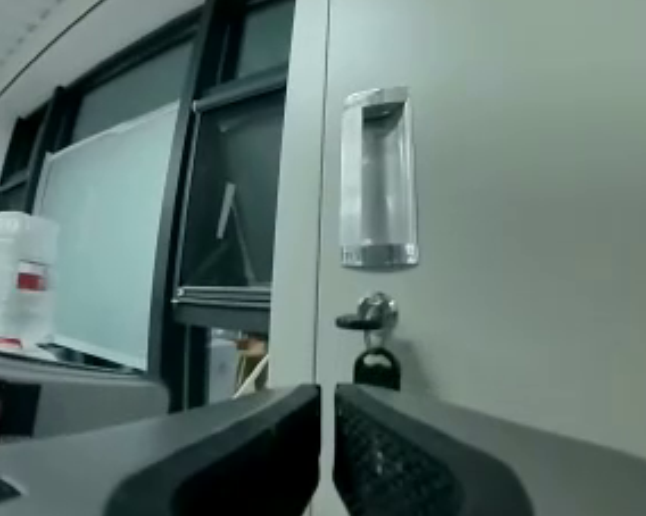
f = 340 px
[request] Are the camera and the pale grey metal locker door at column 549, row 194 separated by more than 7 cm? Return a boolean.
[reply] True
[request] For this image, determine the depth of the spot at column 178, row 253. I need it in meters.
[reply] 1.252 m.
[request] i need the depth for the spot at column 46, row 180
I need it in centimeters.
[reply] 209.4 cm.
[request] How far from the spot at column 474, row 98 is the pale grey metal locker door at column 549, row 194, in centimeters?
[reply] 6.5 cm.
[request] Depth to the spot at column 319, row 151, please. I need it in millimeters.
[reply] 199 mm.
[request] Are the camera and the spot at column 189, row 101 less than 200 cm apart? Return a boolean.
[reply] True
